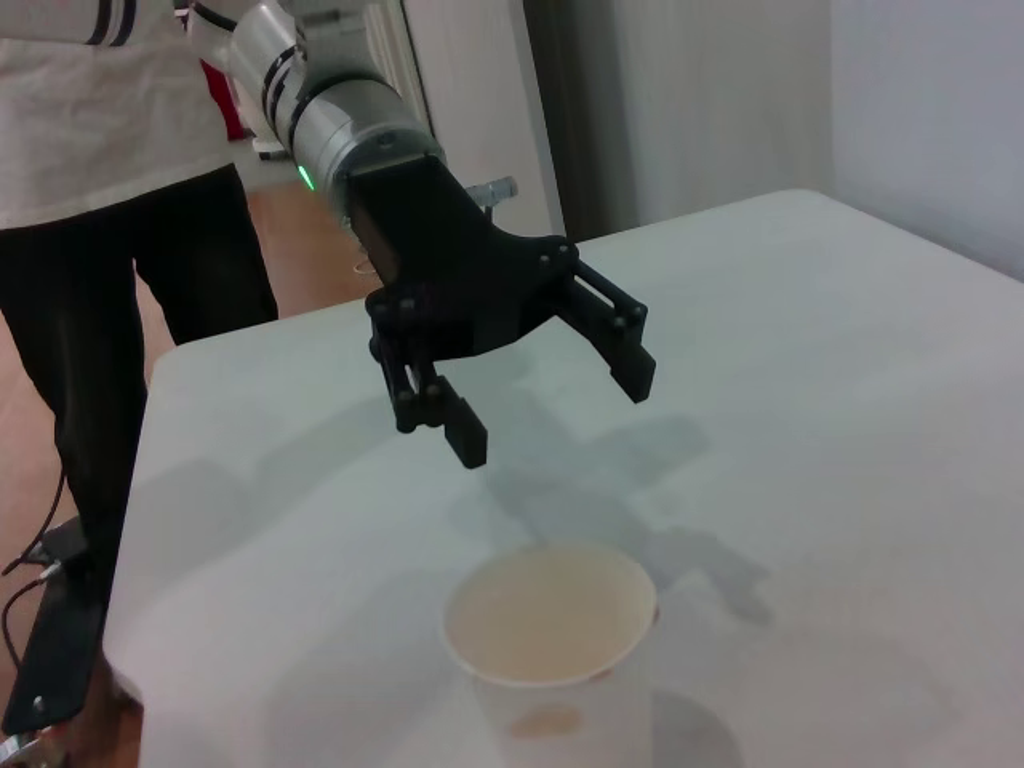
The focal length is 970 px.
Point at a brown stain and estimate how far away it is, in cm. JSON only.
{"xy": [552, 720], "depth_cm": 31.6}
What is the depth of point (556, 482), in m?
0.58
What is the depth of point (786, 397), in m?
0.62
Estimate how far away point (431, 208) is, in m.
0.40
